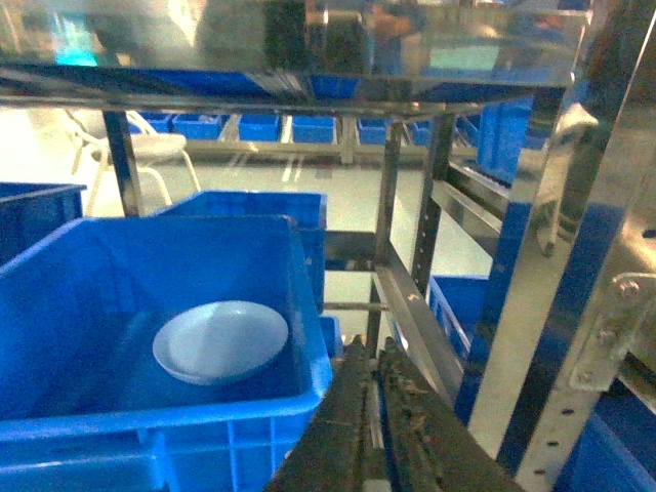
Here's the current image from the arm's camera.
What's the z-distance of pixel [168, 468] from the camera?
~260 millimeters.
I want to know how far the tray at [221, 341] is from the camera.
~602 millimeters.
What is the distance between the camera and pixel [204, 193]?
~1052 millimeters.
